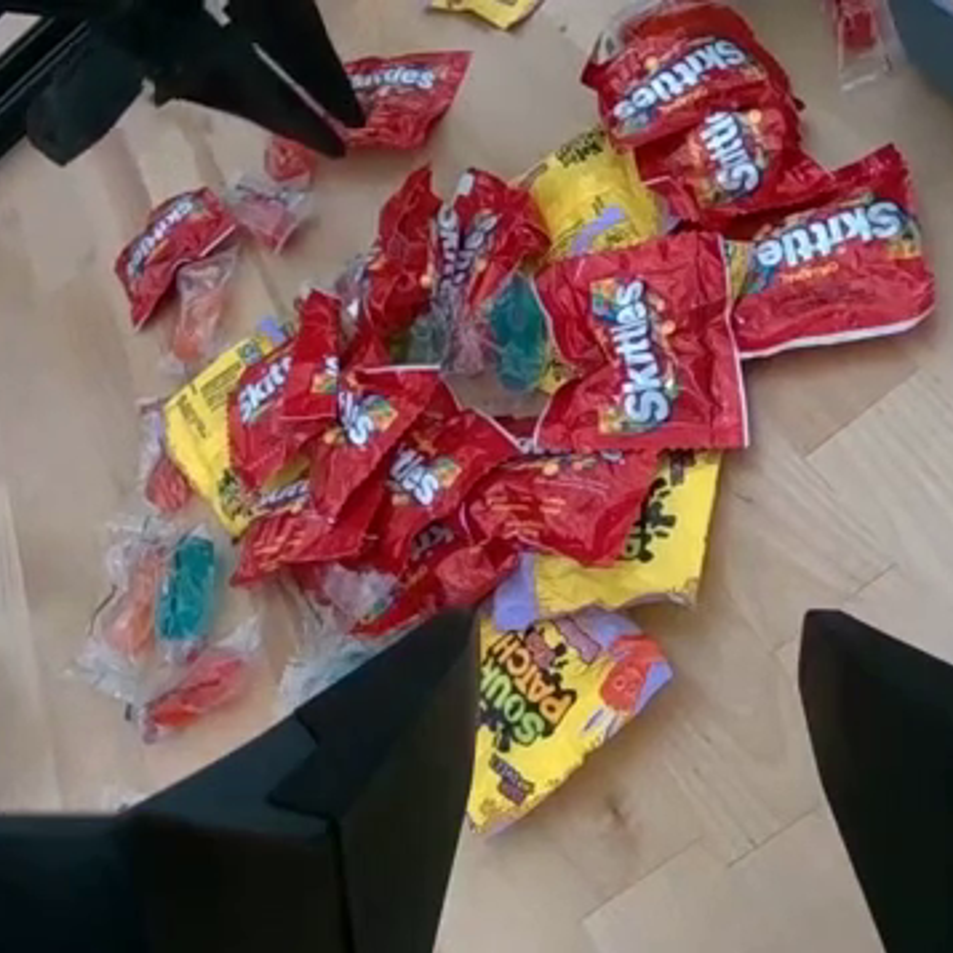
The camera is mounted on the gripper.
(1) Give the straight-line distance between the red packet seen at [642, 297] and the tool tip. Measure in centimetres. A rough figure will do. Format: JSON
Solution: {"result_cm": 22}
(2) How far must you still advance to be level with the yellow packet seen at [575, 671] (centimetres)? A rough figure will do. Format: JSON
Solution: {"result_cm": 14}
